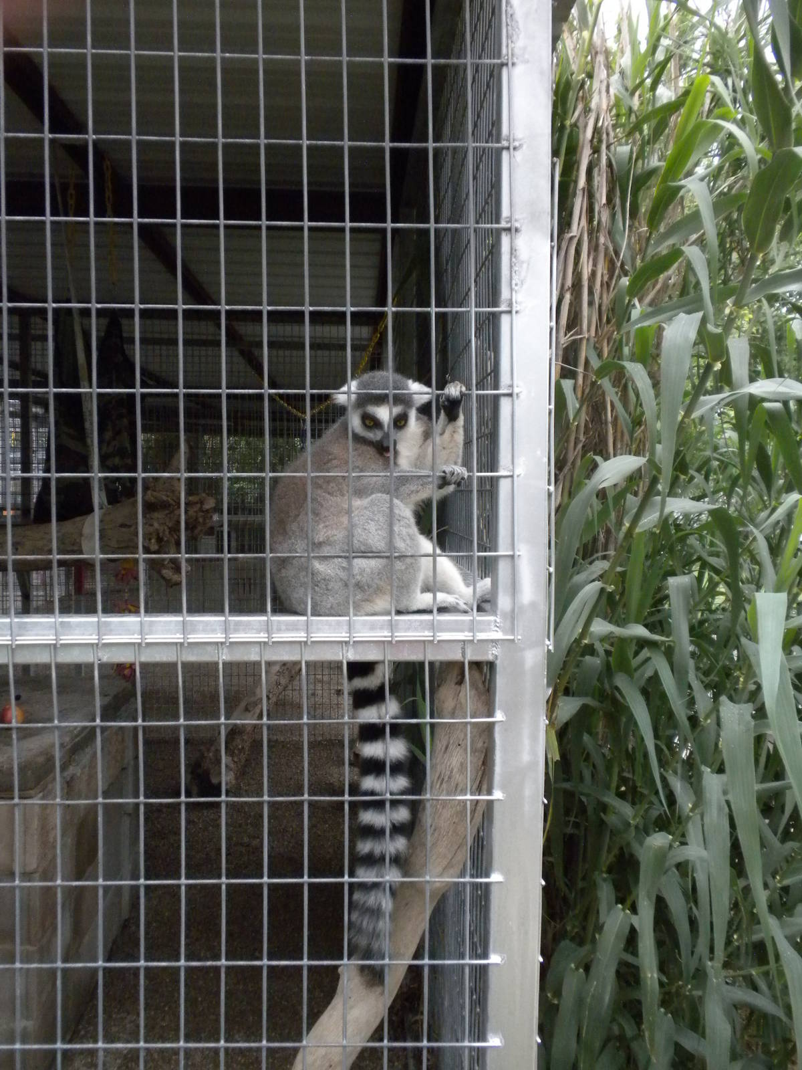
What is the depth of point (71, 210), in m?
4.064
